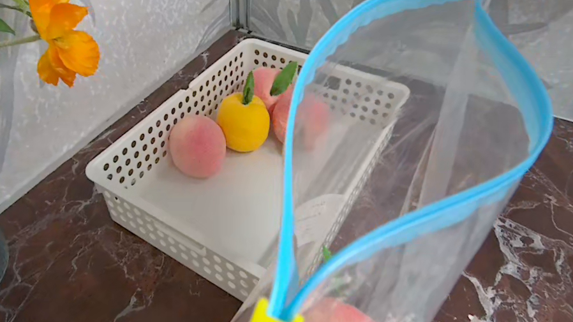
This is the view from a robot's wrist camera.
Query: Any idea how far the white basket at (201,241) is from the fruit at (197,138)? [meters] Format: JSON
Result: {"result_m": 0.17}
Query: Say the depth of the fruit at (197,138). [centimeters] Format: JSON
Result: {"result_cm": 53}
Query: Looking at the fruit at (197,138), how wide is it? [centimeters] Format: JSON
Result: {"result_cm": 7}
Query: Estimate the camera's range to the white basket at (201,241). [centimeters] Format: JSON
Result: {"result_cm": 39}
